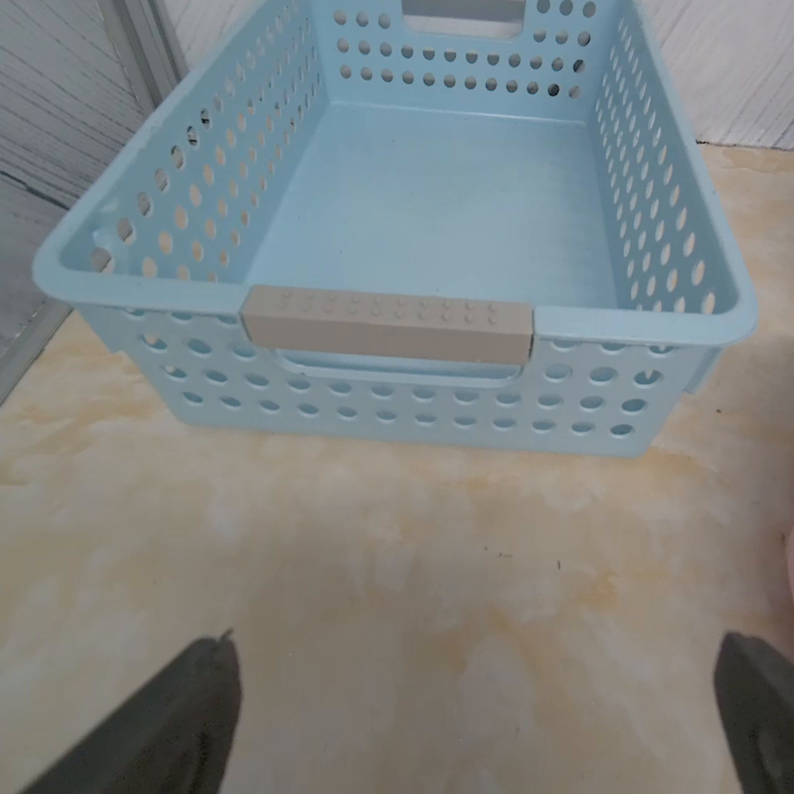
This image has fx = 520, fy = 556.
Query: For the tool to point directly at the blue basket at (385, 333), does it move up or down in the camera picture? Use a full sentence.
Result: As shown by the wrist cam, the gripper reaches the blue basket at (385, 333) in aim by moving up.
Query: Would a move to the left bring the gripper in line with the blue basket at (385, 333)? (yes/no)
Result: yes
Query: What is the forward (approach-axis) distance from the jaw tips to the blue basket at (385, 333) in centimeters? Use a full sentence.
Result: Moving straight along its axis, the tool tip reaches the level of the blue basket at (385, 333) after 6.8 cm.
